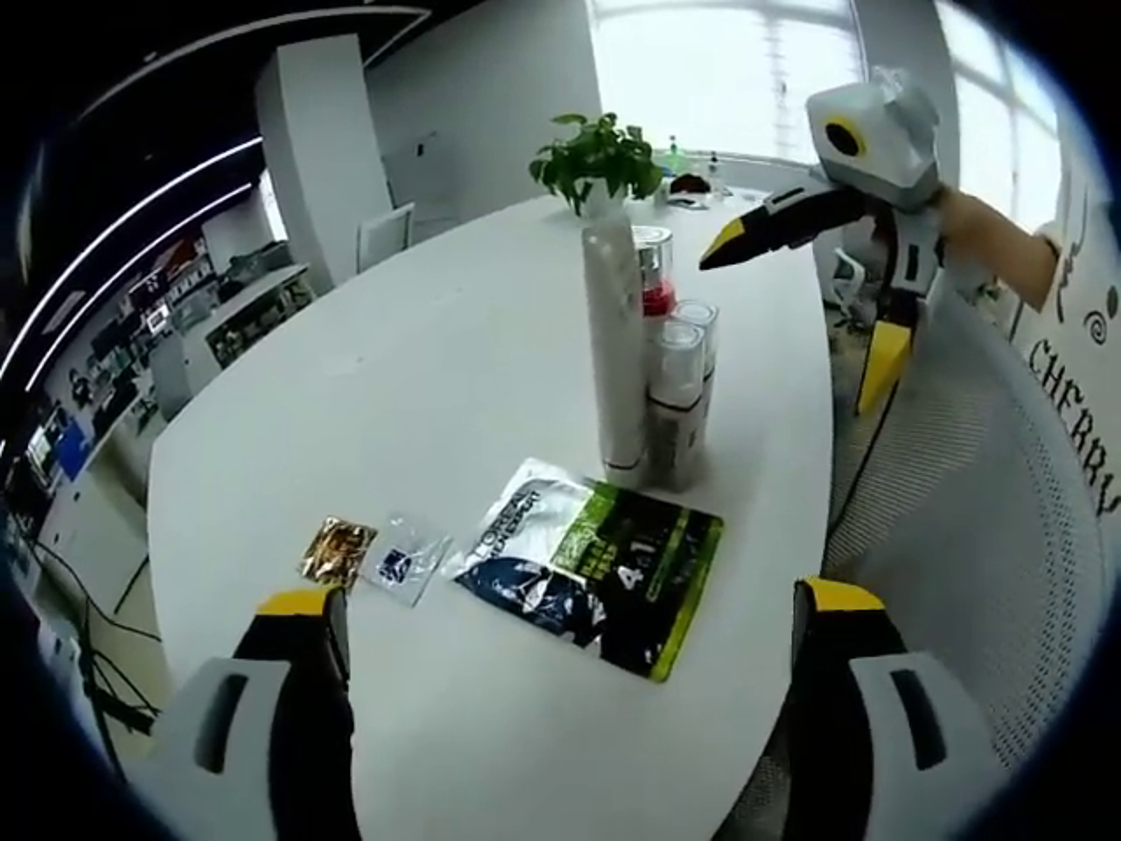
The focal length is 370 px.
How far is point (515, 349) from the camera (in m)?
0.437
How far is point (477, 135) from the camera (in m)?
2.231
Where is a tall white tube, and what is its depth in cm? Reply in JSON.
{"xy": [613, 281], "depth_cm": 15.7}
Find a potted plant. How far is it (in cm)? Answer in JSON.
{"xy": [601, 165], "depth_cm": 82.0}
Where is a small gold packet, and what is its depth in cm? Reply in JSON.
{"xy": [333, 559], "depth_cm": 24.2}
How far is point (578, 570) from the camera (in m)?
0.220
